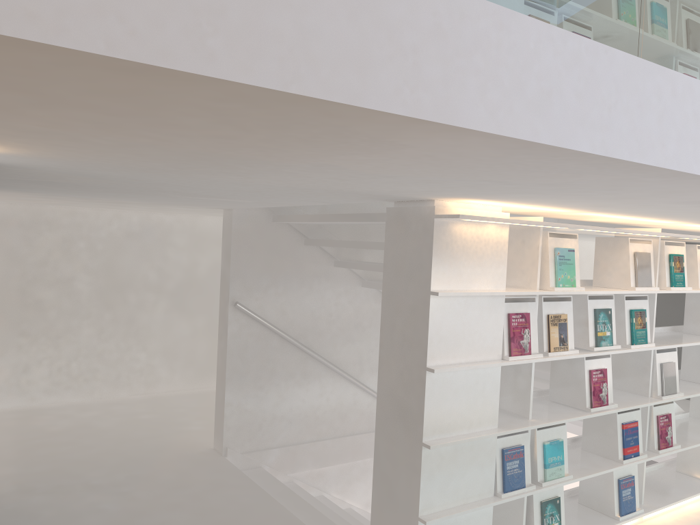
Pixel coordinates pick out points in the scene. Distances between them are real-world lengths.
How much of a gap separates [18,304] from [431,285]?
4341 mm

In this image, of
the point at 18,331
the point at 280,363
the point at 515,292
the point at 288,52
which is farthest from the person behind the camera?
the point at 18,331

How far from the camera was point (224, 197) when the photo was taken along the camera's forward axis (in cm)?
314

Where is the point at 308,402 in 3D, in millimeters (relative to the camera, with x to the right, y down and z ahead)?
(-332, 1124, 4873)

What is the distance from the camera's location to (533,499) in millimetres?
3094

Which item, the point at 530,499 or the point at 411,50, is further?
the point at 530,499

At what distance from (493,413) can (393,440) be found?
1.63ft

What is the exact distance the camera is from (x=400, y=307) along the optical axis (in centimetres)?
277

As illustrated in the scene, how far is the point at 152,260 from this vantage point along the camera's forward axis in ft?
19.8

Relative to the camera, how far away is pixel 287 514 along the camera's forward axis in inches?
141

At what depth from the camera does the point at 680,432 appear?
4.12 meters

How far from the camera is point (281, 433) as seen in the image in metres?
4.75

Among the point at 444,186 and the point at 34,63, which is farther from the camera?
the point at 444,186

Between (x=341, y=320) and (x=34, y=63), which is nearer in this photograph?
(x=34, y=63)

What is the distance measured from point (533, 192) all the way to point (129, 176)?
57.3 inches

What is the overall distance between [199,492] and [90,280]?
2.74 meters

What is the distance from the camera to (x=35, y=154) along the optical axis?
1.70 metres

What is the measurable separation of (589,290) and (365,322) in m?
2.29

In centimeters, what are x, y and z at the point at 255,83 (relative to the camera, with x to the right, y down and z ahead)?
(-13, -24, 81)

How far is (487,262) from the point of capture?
9.14 feet

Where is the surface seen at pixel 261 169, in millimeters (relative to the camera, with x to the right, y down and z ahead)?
(-261, -275, 1785)

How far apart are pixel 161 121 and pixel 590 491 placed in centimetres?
347

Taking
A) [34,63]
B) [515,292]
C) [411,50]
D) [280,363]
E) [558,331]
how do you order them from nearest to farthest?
[34,63], [411,50], [515,292], [558,331], [280,363]
